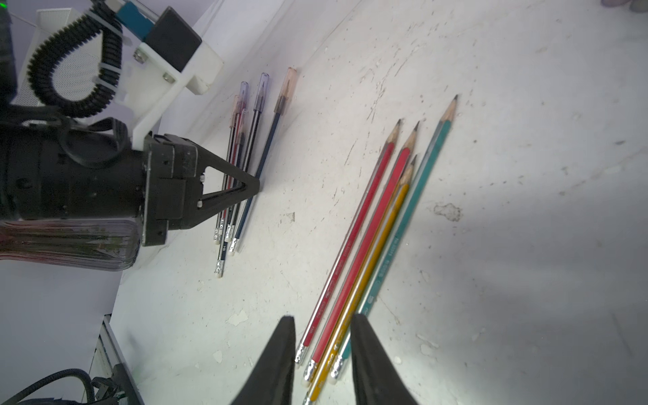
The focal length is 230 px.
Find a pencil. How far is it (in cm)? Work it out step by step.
Position in the image: (390, 142)
Edges: (297, 363), (400, 119)
Size in the image = sqrt((400 - 297)^2 + (363 - 119)^2) = 265 px
Physical size ≈ 18.3 cm
Depth = focal length * physical size / size in the image = 230 * 18.3 / 265 = 15.9 cm
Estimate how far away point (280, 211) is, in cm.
22.4
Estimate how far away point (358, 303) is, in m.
0.154
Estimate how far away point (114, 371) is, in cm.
40.9
